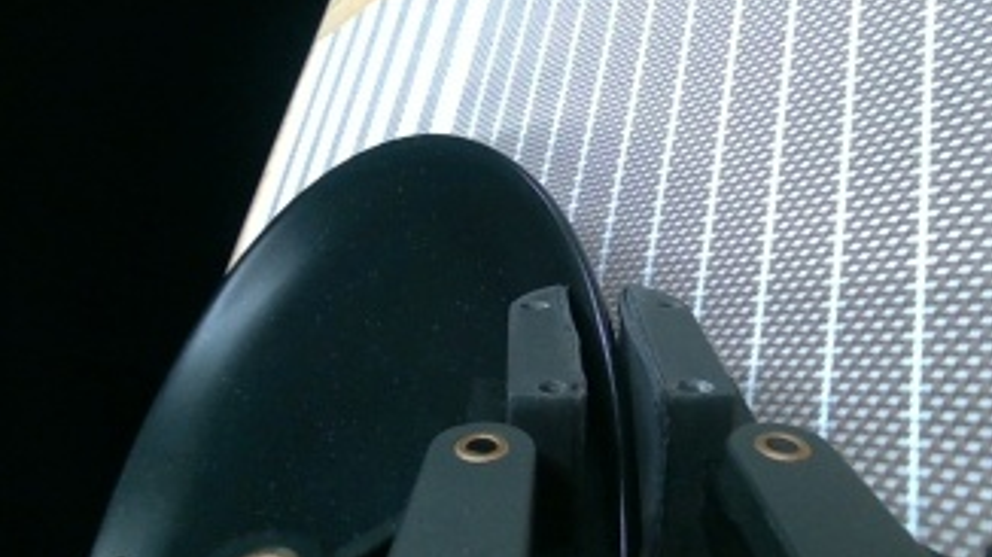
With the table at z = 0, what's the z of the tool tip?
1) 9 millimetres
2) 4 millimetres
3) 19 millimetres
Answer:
3)
